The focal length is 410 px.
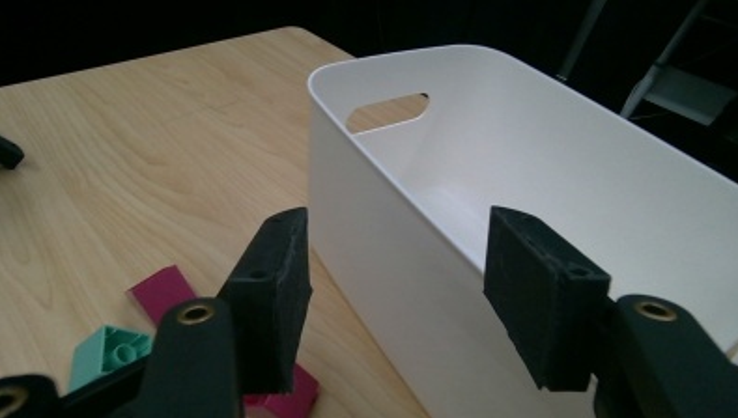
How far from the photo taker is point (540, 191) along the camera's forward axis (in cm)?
32.6

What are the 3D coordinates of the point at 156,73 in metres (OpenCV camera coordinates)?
(-0.267, -0.169, 0.500)

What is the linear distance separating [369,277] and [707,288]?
0.205 metres

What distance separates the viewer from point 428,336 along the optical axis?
8.27 inches

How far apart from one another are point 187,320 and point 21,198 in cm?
37.5

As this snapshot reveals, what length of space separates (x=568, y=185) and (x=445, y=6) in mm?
1339

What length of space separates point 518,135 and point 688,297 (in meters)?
0.158

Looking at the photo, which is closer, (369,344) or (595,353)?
(595,353)

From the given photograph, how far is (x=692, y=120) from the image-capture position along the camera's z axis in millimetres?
1555

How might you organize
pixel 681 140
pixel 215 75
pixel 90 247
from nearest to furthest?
pixel 90 247 < pixel 215 75 < pixel 681 140

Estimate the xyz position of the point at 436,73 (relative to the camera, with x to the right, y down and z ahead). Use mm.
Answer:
(53, -107, 320)

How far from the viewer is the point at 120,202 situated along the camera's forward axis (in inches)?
13.57

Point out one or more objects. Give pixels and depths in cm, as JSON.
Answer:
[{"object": "green block", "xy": [109, 351], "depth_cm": 23.8}, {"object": "bin", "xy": [529, 172], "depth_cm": 32.9}, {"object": "maroon block", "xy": [161, 292], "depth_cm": 26.4}]

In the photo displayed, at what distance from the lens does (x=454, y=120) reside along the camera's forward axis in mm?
356

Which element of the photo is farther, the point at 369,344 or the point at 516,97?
the point at 516,97

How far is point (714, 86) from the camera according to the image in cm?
149.1

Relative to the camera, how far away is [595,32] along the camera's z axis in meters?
1.766

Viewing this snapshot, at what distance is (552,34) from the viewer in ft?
6.282
